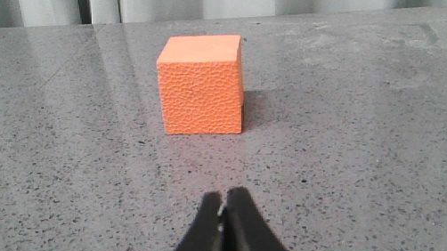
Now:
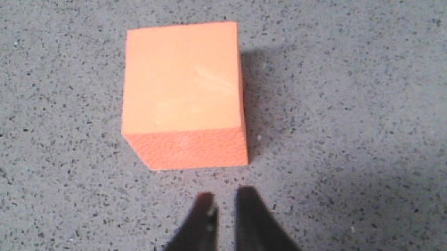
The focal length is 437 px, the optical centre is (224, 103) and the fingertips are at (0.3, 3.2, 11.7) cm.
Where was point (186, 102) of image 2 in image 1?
[202, 53]
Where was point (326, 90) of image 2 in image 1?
[304, 106]
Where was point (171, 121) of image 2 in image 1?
[191, 58]
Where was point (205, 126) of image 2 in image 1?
[212, 60]
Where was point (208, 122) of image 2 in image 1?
[215, 58]
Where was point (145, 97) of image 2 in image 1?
[176, 52]
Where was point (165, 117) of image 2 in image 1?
[187, 57]
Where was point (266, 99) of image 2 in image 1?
[260, 108]
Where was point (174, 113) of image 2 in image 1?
[194, 56]
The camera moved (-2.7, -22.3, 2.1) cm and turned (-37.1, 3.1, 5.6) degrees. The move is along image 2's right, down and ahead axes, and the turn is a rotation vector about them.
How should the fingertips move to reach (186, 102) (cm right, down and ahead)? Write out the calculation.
In image 1: (202, 53)
Lens distortion: small
Corrected for the turn = (202, 53) rotated by (37.1, -3.1, -5.6) degrees = (140, -309)
Parallax in y = -309 - 102 = -411 px
Pixels from centre = -309 - 103 = -412 px
Depth = (focal length × move down - pixels from centre × move ahead) / parallax = (437 × (-22.3) - (-412) × 2.1) / (-411) = (-9745.1 - (-865.2)) / (-411) = -8879.9 / (-411) = 21.6 cm
Right of the camera = (x - centre x) × depth / focal length = (186 - 224) × 21.6 / 437 = -1.9 cm
Down from the camera = (y - centre y) × depth / focal length = (102 - 103) × 21.6 / 437 = 0.0 cm
From the fingertips = (right, down, depth) - fingertips = (-1.9, 0.0, 21.6) - (0.3, 3.2, 11.7) = (-2.2, -3.2, 9.9) cm
Is that point where the fingertips would close? no
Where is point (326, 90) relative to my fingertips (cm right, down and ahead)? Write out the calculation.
In image 1: (304, 106)
Lens distortion: small
Corrected for the turn = (304, 106) rotated by (37.1, -3.1, -5.6) degrees = (279, -230)
Parallax in y = -230 - 90 = -320 px
Pixels from centre = -230 - 103 = -333 px
Depth = (focal length × move down - pixels from centre × move ahead) / parallax = (437 × (-22.3) - (-333) × 2.1) / (-320) = (-9745.1 - (-699.3)) / (-320) = -9045.8 / (-320) = 28.3 cm
Right of the camera = (x - centre x) × depth / focal length = (326 - 224) × 28.3 / 437 = 6.6 cm
Down from the camera = (y - centre y) × depth / focal length = (90 - 103) × 28.3 / 437 = -0.8 cm
From the fingertips = (right, down, depth) - fingertips = (6.6, -0.8, 28.3) - (0.3, 3.2, 11.7) = (6.3, -4.0, 16.6) cm
Is that point where the fingertips would close? no
